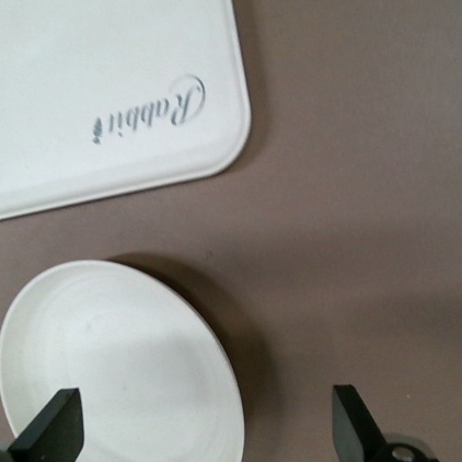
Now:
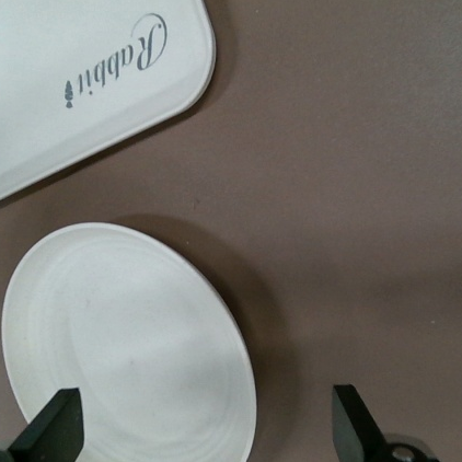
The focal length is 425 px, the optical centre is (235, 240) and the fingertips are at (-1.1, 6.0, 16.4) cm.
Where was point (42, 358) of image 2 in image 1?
[34, 372]
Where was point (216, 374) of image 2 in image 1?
[206, 407]
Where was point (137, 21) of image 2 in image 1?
[176, 78]
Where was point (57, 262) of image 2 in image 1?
[64, 285]
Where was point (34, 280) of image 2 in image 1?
[38, 300]
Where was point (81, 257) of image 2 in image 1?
[87, 286]
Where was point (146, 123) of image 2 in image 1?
[173, 177]
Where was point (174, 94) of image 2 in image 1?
[204, 155]
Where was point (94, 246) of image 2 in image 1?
[103, 278]
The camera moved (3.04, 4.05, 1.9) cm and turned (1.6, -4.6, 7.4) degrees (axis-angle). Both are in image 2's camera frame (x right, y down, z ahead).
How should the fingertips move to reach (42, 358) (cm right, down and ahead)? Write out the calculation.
Same point in image 1: (34, 372)
Lens distortion: small
Corrected for the turn = (34, 372) rotated by (-1.6, 4.6, -7.4) degrees = (91, 403)
Disparity in x = 91 - 42 = 49 px
Pixels from centre = 91 - 235 = -144 px
Depth = (focal length * move right - pixels from centre * move ahead) / disparity = (425 * 3.04 - (-144) * 1.9) / 49 = (1292 - (-273.6)) / 49 = 1565.6 / 49 = 32.0 cm
Right of the camera ≈ -14.7 cm
Down from the camera ≈ 9.0 cm
Offset = (right, down, depth) - fingertips = (-14.7, 9.0, 32.0) - (-1.1, 6.0, 16.4) = (-13.6, 3.0, 15.6) cm
Would the fingertips close on that exact spot? no
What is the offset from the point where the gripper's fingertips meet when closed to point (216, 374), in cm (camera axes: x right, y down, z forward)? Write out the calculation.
Same point in image 1: (206, 407)
Lens distortion: small
Corrected for the turn = (206, 407) rotated by (-1.6, 4.6, -7.4) degrees = (263, 421)
Disparity in x = 263 - 216 = 47 px
Pixels from centre = 263 - 235 = 28 px
Depth = (focal length * move right - pixels from centre * move ahead) / disparity = (425 * 3.04 - 28 * 1.9) / 47 = (1292 - 53.2) / 47 = 1238.8 / 47 = 26.4 cm
Right of the camera = (x - centre x) * depth / focal length = (216 - 235) * 26.4 / 425 = -1.2 cm
Down from the camera = (y - centre y) * depth / focal length = (374 - 240) * 26.4 / 425 = 8.3 cm
Offset = (right, down, depth) - fingertips = (-1.2, 8.3, 26.4) - (-1.1, 6.0, 16.4) = (-0.1, 2.3, 10.0) cm
Would the fingertips close on that exact spot? no
